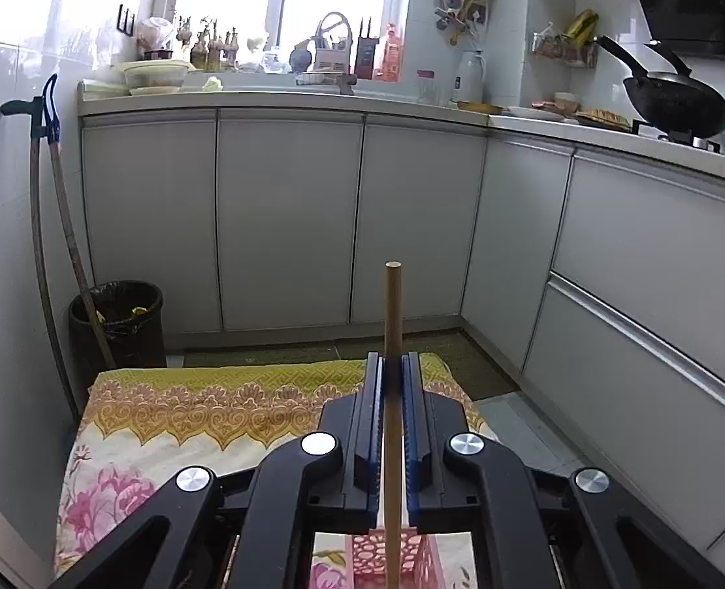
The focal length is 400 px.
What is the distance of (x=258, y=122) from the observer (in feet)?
3.163

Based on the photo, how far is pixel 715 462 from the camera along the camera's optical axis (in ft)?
1.559

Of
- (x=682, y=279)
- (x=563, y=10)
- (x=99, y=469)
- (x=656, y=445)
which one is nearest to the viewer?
(x=99, y=469)

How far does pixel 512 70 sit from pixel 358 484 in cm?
169.5

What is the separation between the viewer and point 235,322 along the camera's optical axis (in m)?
1.192

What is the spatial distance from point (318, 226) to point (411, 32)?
3.316 feet

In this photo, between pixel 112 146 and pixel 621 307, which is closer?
pixel 621 307

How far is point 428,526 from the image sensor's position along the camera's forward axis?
0.228 ft

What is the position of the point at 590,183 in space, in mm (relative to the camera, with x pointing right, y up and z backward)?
(511, 247, -780)

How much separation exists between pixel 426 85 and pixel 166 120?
108.4cm

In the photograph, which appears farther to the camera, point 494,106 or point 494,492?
point 494,106

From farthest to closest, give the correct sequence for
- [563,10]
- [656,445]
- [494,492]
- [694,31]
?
[563,10], [694,31], [656,445], [494,492]

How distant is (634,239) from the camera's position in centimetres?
68.0

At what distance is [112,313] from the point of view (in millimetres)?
955

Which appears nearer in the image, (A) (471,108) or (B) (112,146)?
(B) (112,146)

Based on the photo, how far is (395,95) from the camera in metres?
1.533

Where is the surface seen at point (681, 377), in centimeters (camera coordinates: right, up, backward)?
(59.7, -17.2, -57.6)

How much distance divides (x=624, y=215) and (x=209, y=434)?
856 mm

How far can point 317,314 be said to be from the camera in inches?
49.67

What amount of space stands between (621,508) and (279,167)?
42.71 inches

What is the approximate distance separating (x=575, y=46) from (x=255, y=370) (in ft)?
5.166

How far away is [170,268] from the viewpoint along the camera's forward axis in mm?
1061

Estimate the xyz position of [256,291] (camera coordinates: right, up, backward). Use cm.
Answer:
(-31.5, 0.6, -116.8)
